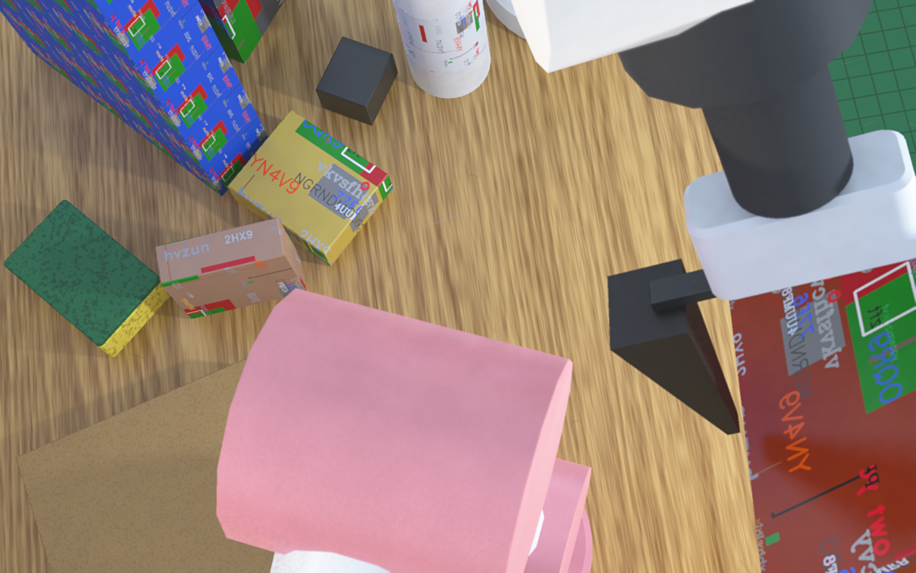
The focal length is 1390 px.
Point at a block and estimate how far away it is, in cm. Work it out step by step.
Position in the image: (357, 80)
Edge pixels: (341, 114), (373, 46)
Size in the image = √((373 - 341)² + (114 - 46)²) = 75 px
Real size ≈ 5.4 cm
Depth = focal length × real size / size in the image = 1390 × 5.4 / 75 = 100.1 cm
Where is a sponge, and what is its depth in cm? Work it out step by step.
Position in the image: (88, 278)
Edge pixels: (34, 230), (144, 325)
Size in the image = √((144 - 34)² + (325 - 230)²) = 145 px
Real size ≈ 10.3 cm
Depth = focal length × real size / size in the image = 1390 × 10.3 / 145 = 98.7 cm
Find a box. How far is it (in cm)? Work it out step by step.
Position in the image: (230, 268)
Edge pixels: (161, 285), (298, 253)
Size in the image = √((298 - 161)² + (285 - 253)²) = 141 px
Real size ≈ 9.7 cm
Depth = focal length × real size / size in the image = 1390 × 9.7 / 141 = 95.6 cm
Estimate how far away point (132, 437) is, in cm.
92.6
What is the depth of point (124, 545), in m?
0.903
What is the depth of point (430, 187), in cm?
99.8
